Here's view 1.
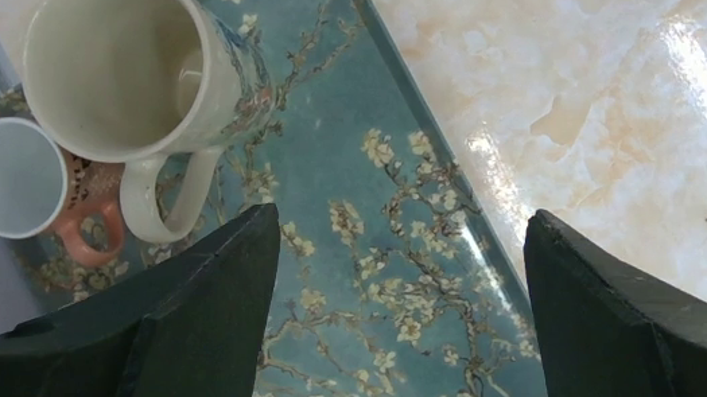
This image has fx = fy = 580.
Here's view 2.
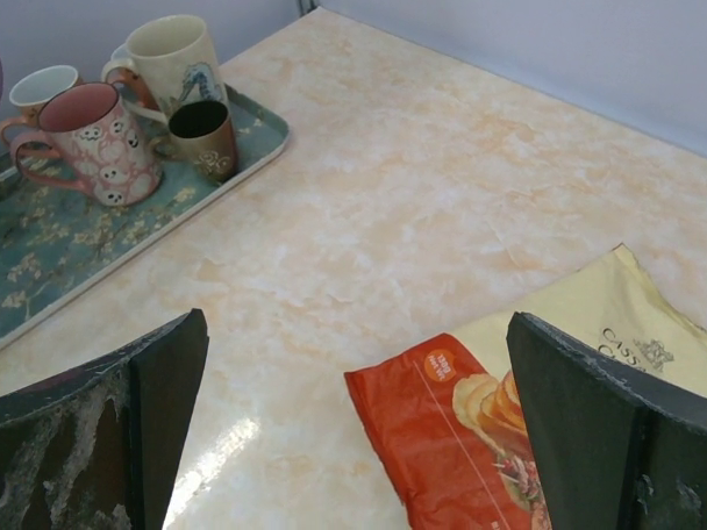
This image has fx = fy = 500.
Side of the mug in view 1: left.
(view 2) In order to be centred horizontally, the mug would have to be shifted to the right.
